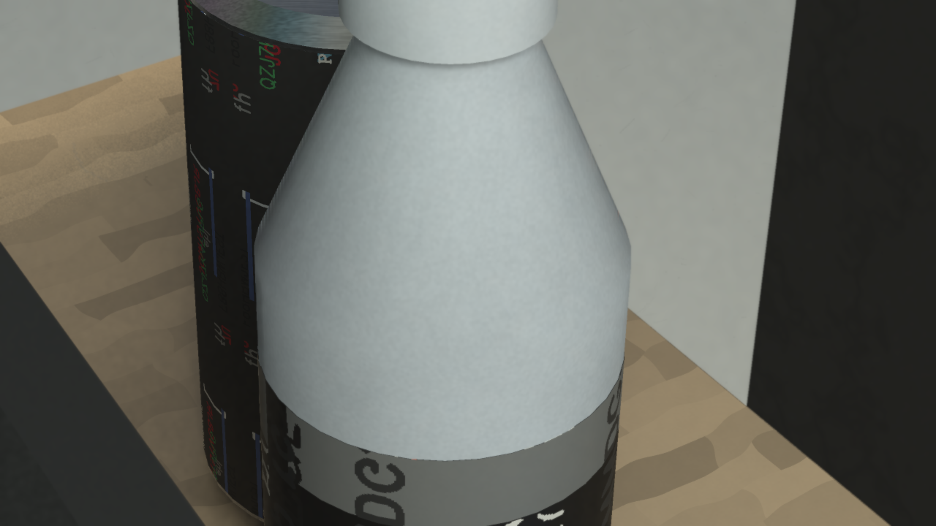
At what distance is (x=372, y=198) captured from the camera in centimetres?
31.6

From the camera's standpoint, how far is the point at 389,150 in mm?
314

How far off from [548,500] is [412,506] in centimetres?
2.1

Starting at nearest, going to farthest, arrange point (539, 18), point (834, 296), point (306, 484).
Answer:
1. point (539, 18)
2. point (306, 484)
3. point (834, 296)

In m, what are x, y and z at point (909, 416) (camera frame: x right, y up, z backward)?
(0.151, -0.053, -0.795)

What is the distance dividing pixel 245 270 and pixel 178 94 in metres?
0.180

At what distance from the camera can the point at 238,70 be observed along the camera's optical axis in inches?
15.93

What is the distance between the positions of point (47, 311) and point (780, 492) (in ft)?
0.859

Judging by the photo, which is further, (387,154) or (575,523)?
(575,523)

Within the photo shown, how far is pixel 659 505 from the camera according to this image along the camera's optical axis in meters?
0.479

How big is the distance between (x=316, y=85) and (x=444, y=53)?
9.7cm

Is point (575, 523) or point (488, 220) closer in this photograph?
point (488, 220)

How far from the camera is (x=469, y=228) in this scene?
31.5 cm

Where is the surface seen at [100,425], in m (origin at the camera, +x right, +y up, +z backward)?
(-0.037, -0.016, -0.234)

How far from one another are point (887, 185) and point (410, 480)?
1.507 feet

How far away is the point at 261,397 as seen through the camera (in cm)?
35.0

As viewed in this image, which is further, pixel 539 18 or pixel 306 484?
pixel 306 484

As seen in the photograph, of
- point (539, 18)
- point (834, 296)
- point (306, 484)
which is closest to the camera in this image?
point (539, 18)

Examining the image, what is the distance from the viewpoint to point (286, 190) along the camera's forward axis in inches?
13.07

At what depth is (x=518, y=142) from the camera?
315 mm

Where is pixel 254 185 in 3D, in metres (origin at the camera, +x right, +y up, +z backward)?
(-0.038, 0.014, -0.417)

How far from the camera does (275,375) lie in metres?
0.339

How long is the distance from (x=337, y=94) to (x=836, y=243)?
49.8 centimetres
